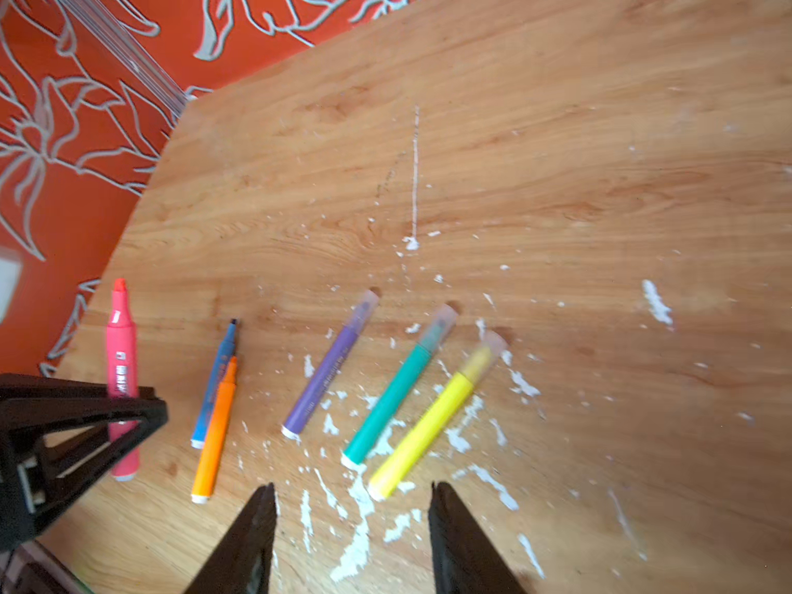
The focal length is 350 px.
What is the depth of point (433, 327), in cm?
26.4
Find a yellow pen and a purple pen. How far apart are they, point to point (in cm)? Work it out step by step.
Yellow pen: at (414, 445), depth ~ 23.4 cm
Purple pen: at (349, 334), depth ~ 29.8 cm
Offset in the image plane ~ 7.8 cm
Depth offset = 29.8 - 23.4 = 6.4 cm
Distance = sqrt(offset in the image plane**2 + depth offset**2) = sqrt(7.8**2 + 6.4**2) = 10.1 cm
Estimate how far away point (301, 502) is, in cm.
27.0
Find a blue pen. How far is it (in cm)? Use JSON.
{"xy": [227, 347], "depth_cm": 36.6}
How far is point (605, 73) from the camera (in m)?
0.290
